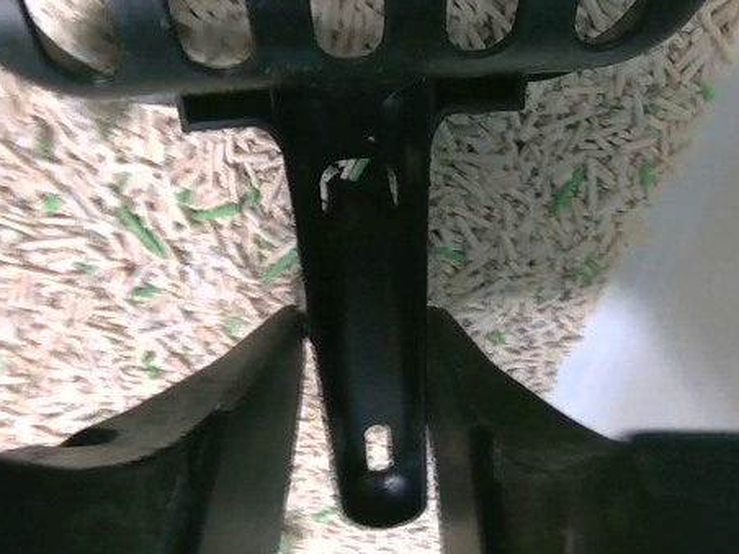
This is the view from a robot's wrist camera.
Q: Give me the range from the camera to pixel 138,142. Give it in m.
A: 0.122 meters
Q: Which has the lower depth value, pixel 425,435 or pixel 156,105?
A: pixel 156,105
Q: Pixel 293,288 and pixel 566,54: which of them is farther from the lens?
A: pixel 293,288
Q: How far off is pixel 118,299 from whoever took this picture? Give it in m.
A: 0.145 meters
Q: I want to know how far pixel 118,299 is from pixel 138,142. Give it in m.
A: 0.040 meters
